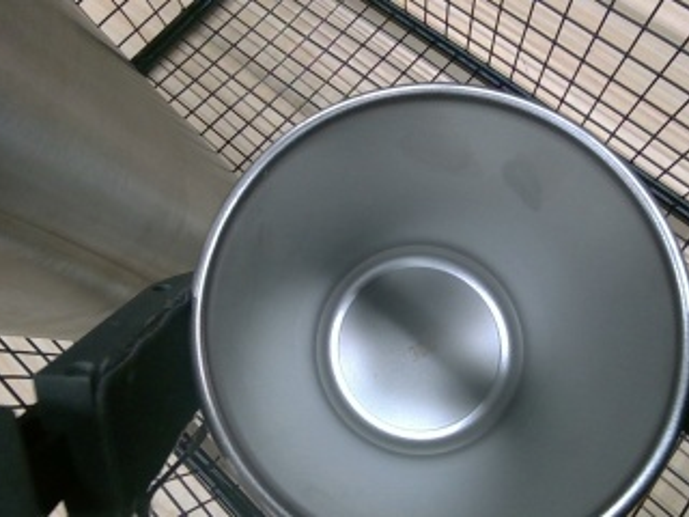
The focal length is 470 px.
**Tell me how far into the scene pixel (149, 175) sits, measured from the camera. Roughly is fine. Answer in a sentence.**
The range from the camera to pixel (149, 175) is 13 centimeters.

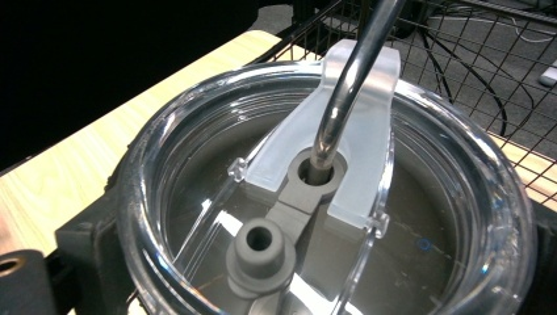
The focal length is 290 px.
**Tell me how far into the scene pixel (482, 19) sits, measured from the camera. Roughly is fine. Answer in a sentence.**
The range from the camera to pixel (482, 19) is 148 centimeters.

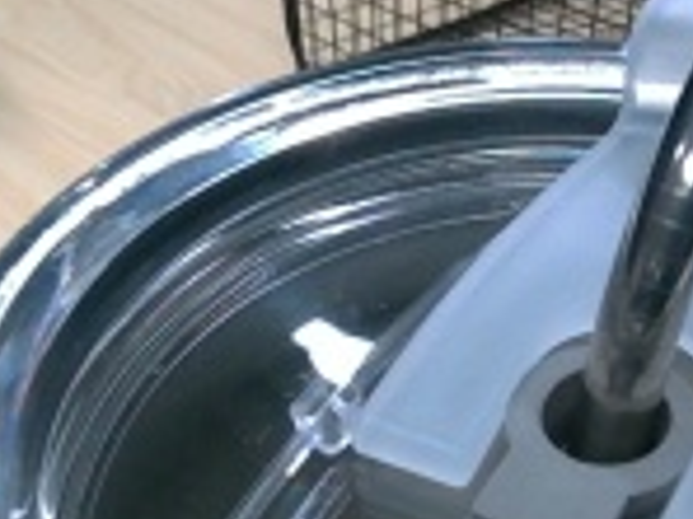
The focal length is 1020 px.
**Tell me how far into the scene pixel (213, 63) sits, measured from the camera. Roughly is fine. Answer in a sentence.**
The range from the camera to pixel (213, 63) is 50 centimeters.

